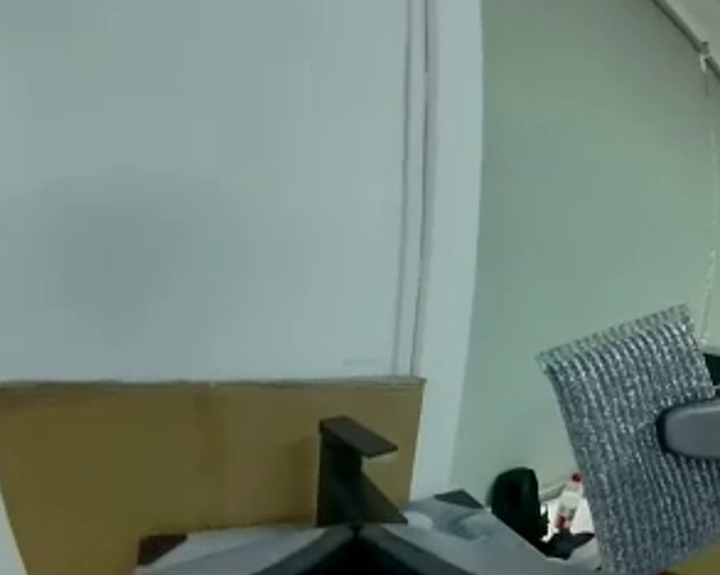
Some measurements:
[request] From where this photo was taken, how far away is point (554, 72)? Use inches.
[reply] 35 inches.
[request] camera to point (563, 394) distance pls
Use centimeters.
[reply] 17 centimeters.
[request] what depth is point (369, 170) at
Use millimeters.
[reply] 529 millimeters.
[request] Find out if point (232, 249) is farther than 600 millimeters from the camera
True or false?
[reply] False.
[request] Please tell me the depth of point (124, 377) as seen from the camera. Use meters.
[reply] 0.39 meters.
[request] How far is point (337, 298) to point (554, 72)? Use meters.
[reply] 0.90 meters.
